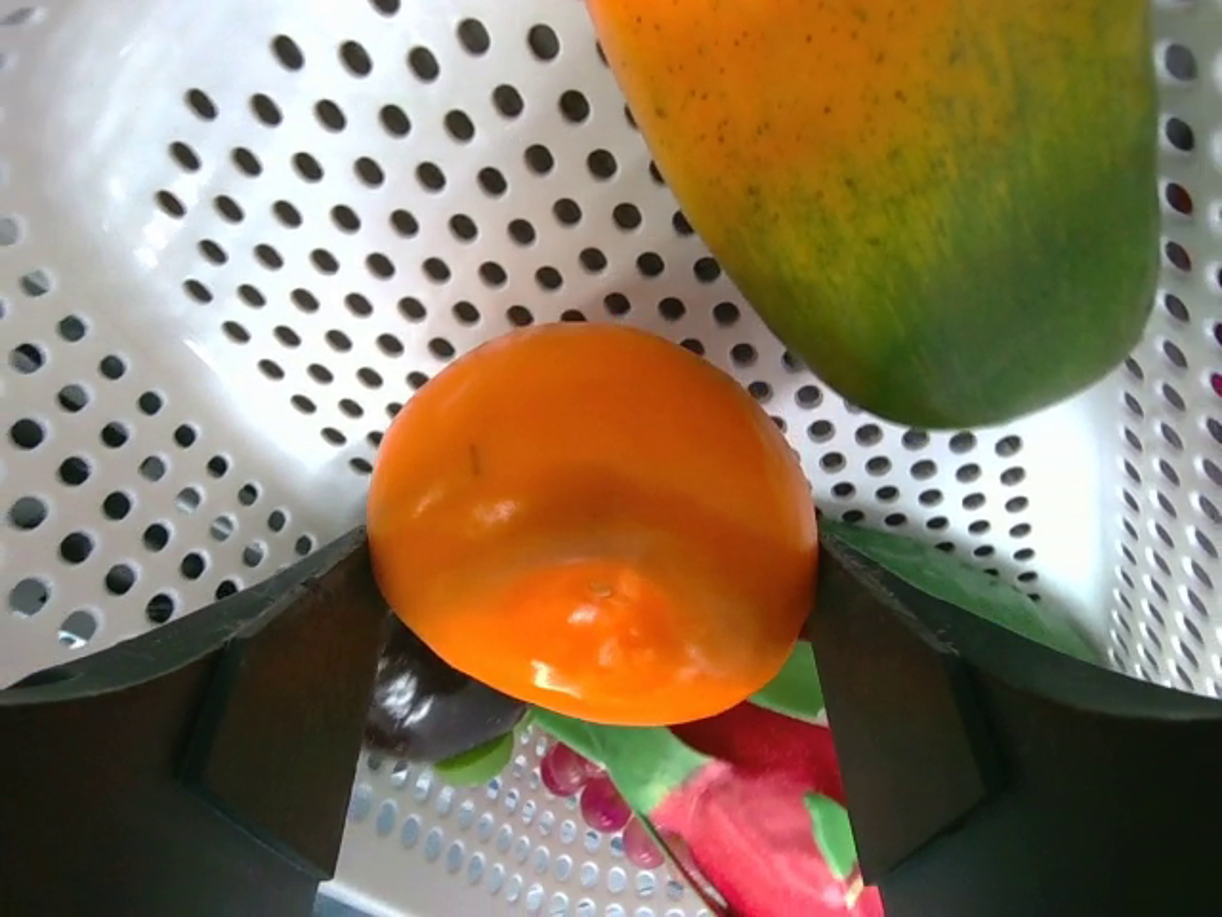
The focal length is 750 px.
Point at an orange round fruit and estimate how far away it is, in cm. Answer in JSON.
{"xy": [594, 518], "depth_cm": 11.0}
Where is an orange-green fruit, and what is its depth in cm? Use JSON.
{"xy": [917, 191], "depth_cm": 8.6}
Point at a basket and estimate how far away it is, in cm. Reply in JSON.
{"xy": [193, 287], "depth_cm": 16.7}
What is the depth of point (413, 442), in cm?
11.9
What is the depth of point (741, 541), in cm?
11.6
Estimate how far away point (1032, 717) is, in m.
0.069
